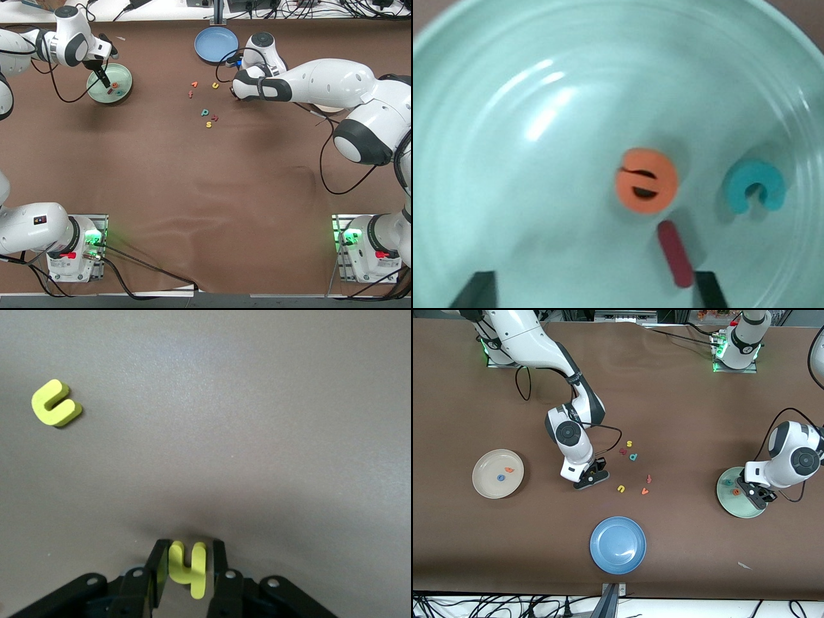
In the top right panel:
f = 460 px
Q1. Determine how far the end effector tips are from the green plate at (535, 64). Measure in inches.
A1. 3.4

